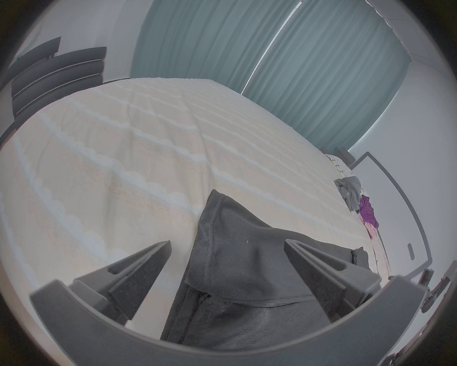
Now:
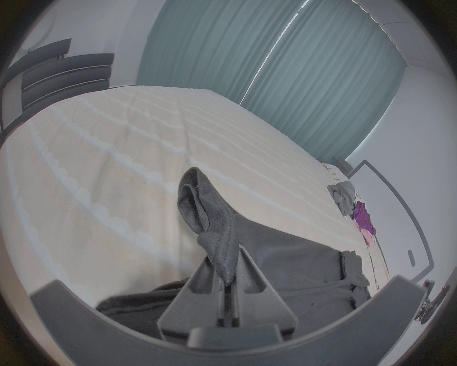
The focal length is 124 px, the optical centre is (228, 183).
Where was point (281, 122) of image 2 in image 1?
[283, 111]
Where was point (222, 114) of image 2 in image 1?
[230, 107]
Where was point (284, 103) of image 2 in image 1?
[287, 93]
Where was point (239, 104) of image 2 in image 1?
[241, 93]
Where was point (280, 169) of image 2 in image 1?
[295, 168]
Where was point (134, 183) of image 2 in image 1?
[155, 213]
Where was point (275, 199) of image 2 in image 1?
[297, 205]
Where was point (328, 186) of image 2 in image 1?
[335, 181]
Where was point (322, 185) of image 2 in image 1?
[330, 180]
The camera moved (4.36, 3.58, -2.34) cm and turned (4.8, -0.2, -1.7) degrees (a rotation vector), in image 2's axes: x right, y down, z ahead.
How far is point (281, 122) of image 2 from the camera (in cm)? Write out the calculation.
Match in image 1: (283, 111)
Lens distortion: too large to triangulate
Depth ~ 135.6 cm
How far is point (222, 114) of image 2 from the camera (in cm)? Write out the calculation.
Match in image 1: (230, 107)
Lens distortion: too large to triangulate
Depth ~ 51.2 cm
